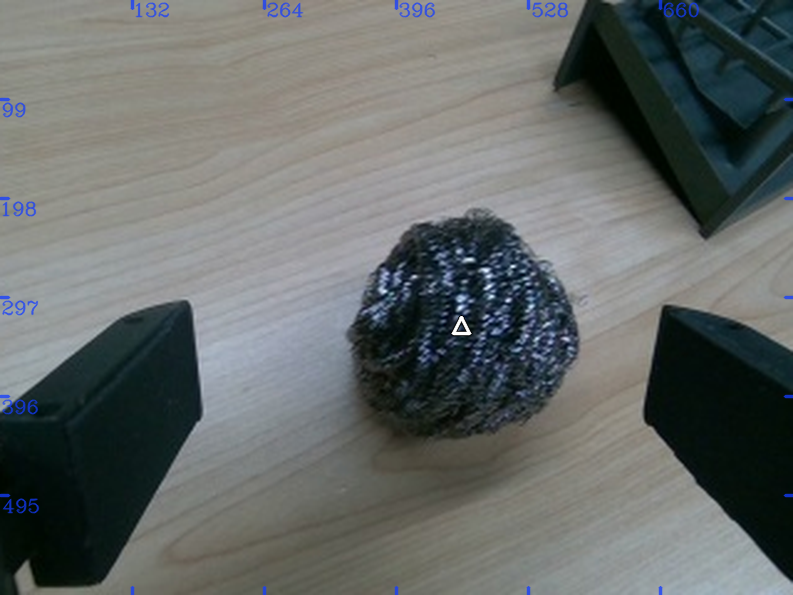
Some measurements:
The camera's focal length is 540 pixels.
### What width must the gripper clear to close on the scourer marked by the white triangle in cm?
Maybe 5.6 centimetres.

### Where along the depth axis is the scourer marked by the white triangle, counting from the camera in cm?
12.3 centimetres or so.

